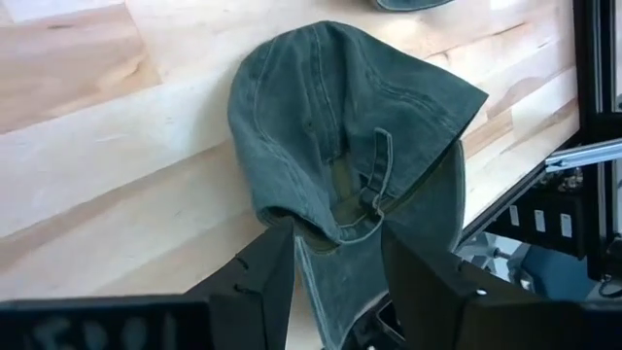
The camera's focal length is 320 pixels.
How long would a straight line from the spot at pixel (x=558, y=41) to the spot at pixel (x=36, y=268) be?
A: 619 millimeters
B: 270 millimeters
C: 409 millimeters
A: 619 millimeters
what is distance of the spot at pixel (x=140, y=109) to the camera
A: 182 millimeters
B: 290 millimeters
A: 182 millimeters
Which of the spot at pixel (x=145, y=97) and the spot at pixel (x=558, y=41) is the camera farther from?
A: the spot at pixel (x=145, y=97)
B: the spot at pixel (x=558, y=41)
B: the spot at pixel (x=558, y=41)
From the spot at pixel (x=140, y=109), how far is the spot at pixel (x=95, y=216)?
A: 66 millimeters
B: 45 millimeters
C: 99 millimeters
A: 66 millimeters
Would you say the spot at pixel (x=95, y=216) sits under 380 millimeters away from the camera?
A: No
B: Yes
B: Yes
